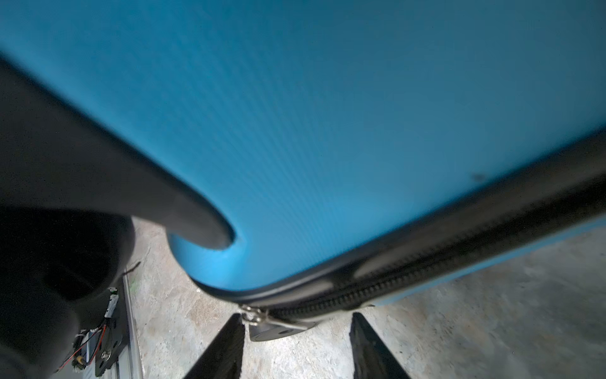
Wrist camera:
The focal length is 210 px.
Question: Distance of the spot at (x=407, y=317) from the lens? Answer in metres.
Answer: 0.156 m

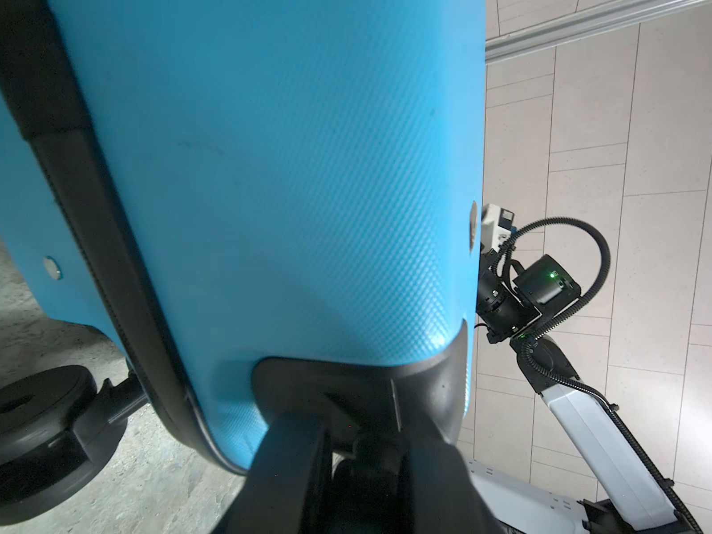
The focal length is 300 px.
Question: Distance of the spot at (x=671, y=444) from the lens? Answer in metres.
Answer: 0.645 m

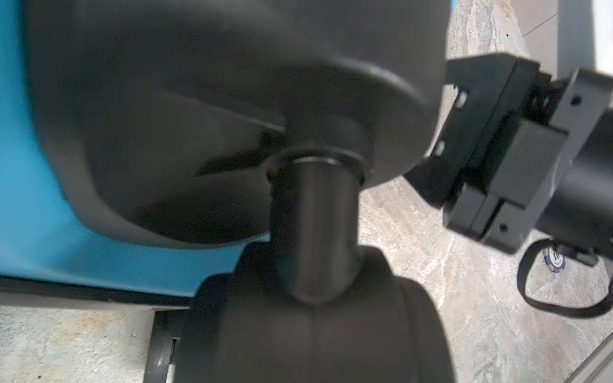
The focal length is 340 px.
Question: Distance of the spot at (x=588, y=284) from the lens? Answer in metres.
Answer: 0.461 m

